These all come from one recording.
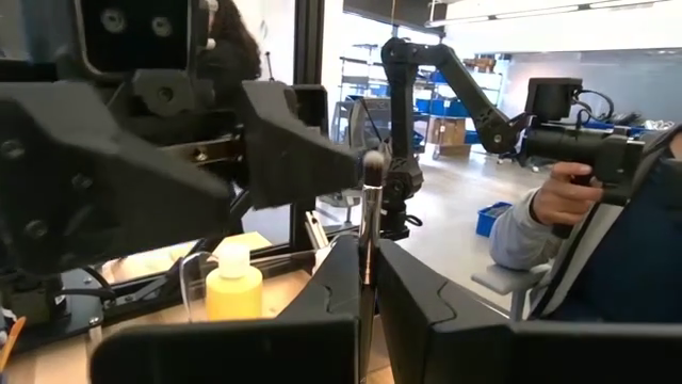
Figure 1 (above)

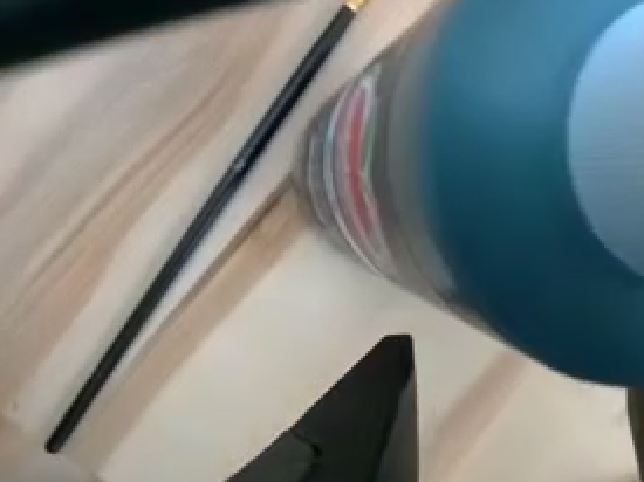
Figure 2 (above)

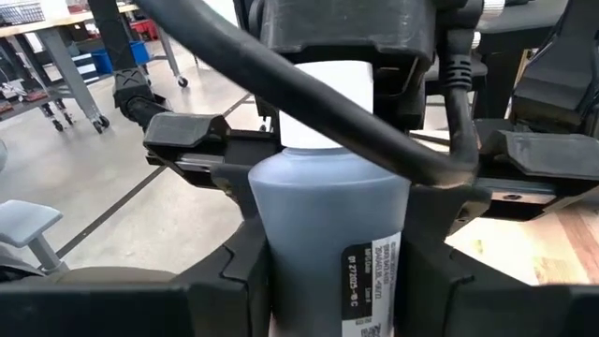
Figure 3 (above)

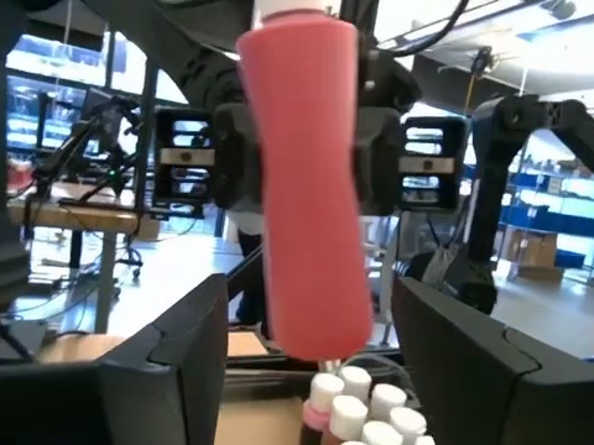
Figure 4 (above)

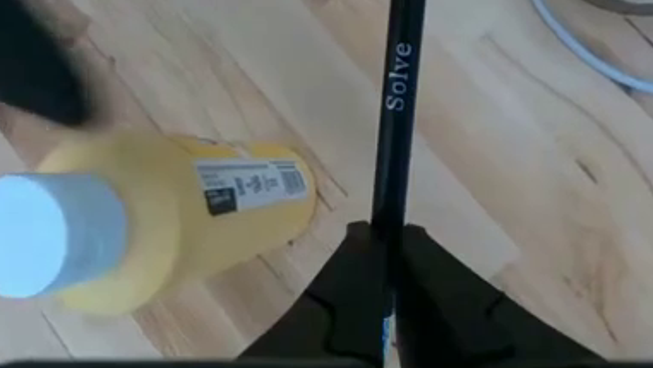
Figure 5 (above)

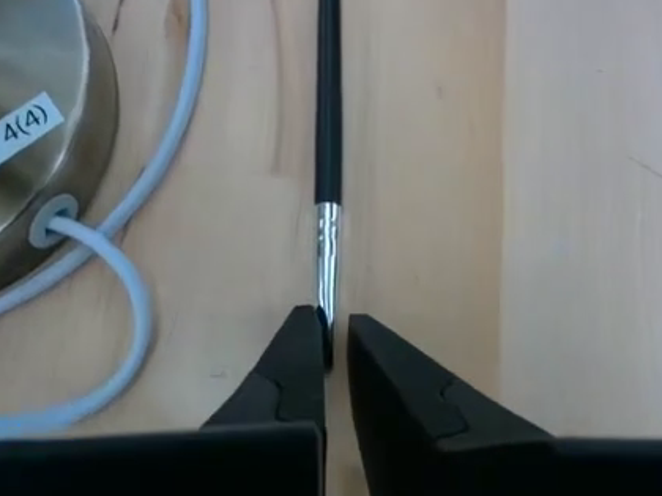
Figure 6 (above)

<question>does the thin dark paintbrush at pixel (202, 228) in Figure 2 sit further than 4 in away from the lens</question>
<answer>yes</answer>
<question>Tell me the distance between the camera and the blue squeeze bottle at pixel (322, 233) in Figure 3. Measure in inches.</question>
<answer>2.9 in</answer>
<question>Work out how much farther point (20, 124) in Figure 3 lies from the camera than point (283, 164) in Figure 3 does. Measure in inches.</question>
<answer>116.1 in</answer>
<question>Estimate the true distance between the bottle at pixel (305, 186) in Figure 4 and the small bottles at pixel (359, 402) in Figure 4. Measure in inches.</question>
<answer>8.7 in</answer>
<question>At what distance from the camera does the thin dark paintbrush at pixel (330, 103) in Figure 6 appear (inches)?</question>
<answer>3.9 in</answer>
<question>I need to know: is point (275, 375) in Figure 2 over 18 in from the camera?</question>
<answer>no</answer>
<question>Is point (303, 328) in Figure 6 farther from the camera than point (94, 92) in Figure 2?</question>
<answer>no</answer>
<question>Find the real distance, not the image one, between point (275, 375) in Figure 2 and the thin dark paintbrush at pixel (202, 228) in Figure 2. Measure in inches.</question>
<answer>1.7 in</answer>
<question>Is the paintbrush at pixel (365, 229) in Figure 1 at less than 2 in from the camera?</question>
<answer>no</answer>
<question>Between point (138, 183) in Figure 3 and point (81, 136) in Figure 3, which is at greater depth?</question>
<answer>point (81, 136) in Figure 3</answer>
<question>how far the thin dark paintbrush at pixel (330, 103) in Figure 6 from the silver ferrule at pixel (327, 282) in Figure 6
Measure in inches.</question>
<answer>1.4 in</answer>
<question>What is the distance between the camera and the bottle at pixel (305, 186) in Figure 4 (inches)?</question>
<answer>5.6 in</answer>
